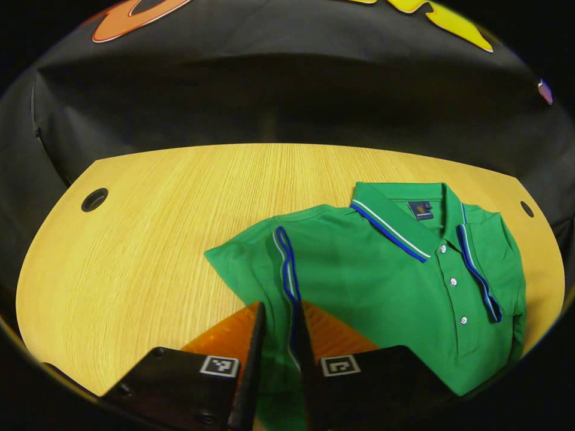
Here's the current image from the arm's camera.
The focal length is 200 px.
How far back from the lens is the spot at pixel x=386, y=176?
Roughly 225mm
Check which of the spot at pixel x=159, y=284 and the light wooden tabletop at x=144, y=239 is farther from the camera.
The light wooden tabletop at x=144, y=239
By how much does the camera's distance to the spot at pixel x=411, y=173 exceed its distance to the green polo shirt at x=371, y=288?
Roughly 98mm
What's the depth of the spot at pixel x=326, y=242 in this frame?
Roughly 166mm
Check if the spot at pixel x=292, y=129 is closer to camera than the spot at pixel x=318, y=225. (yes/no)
No
